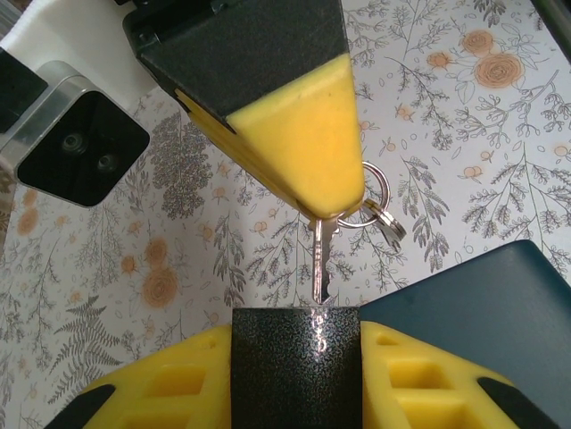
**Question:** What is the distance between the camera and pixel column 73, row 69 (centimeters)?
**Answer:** 11.8 cm.

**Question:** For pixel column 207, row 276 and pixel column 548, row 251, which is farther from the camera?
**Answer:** Pixel column 207, row 276.

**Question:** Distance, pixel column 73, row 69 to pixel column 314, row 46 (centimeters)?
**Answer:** 8.7 cm.

